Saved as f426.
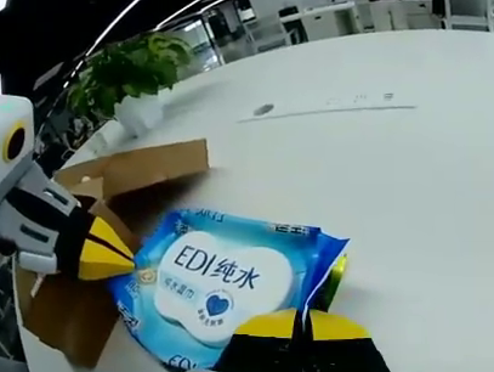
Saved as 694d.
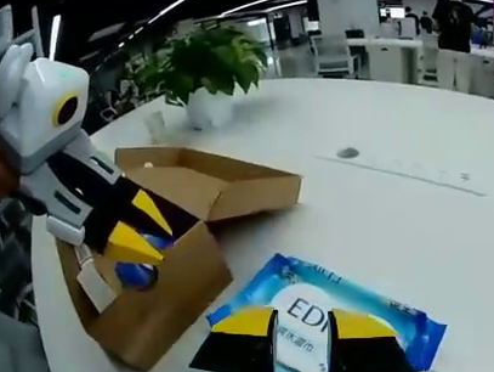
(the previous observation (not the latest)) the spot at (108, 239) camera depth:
0.185 m
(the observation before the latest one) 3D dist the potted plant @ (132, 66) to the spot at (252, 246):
0.636 m
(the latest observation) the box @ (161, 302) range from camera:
0.212 m
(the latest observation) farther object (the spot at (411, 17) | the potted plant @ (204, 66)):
the spot at (411, 17)
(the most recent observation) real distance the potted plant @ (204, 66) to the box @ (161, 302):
0.576 m
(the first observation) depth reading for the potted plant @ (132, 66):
0.591 m
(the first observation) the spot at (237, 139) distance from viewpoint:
0.398 m
